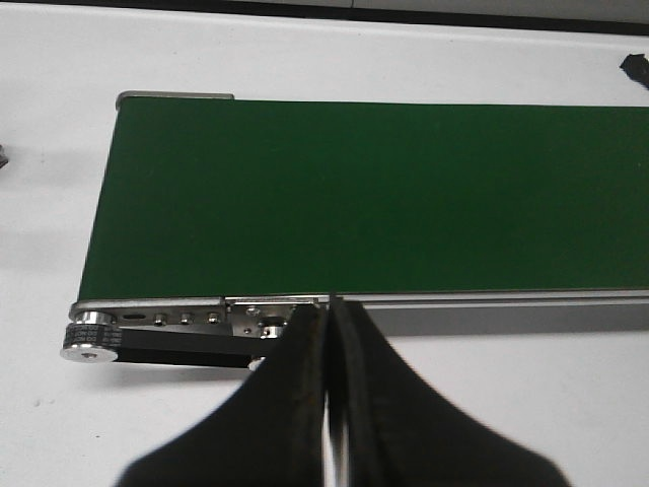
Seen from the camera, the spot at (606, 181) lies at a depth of 13.7 inches.
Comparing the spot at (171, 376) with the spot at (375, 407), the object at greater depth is the spot at (171, 376).
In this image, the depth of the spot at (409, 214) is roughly 12.5 inches.
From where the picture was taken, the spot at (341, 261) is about 11.6 inches away.
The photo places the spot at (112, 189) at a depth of 12.2 inches.
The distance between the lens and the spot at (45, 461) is 11.3 inches.
